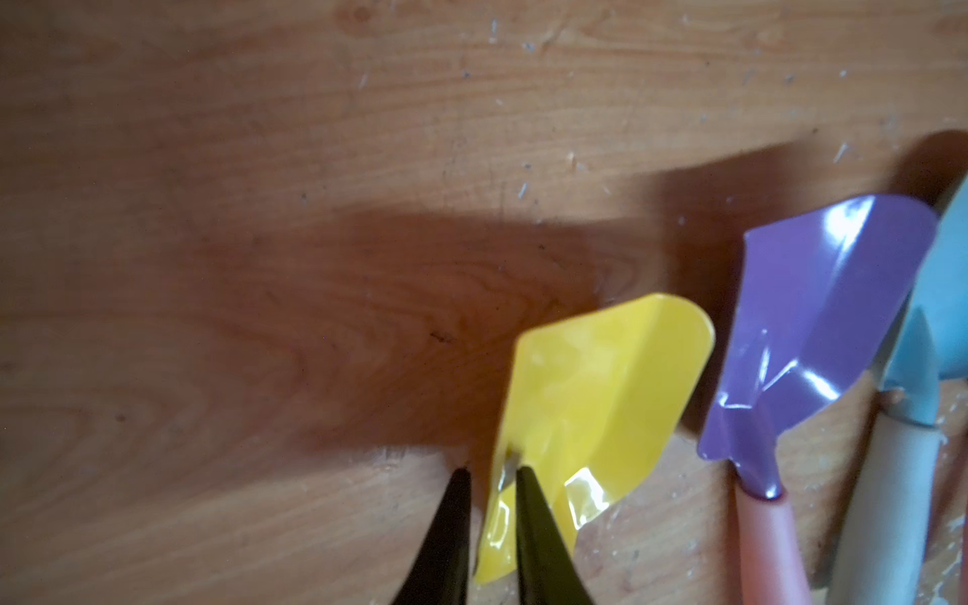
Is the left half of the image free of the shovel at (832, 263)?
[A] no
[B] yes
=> [B]
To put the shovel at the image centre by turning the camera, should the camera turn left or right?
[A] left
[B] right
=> [B]
